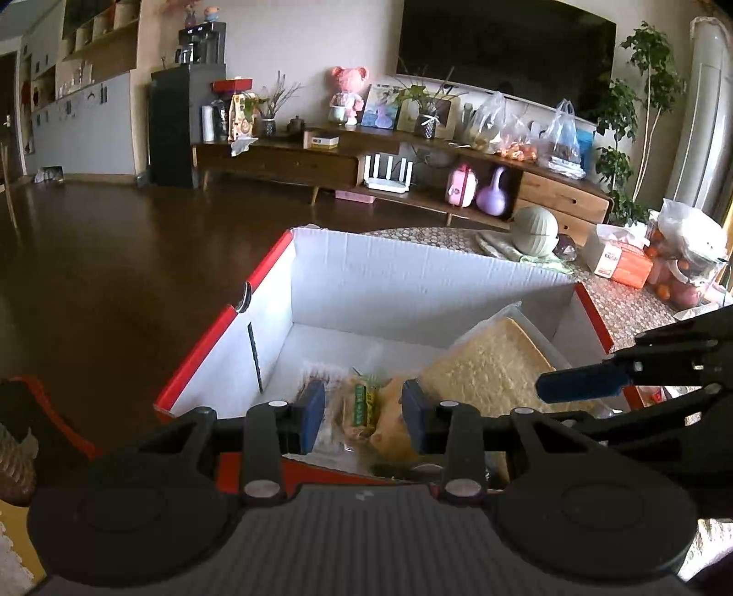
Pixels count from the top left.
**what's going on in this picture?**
a black gripper is in front of an open box with packaged items in it, in a living room with a tv and a wooden tv stand.

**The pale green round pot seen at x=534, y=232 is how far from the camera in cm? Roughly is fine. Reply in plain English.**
From the viewpoint of this photo, the pale green round pot seen at x=534, y=232 is 51 centimetres away.

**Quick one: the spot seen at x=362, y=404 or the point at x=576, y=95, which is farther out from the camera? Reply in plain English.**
As for the point at x=576, y=95 and the spot seen at x=362, y=404, the farther away is the point at x=576, y=95.

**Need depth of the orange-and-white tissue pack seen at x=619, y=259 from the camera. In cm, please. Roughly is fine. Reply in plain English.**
From where the picture was taken, the orange-and-white tissue pack seen at x=619, y=259 is about 51 centimetres away.

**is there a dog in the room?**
no, there's no dog in view.

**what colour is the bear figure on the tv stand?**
mostly pink

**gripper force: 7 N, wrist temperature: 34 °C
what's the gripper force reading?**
the gripper force is 7 N.

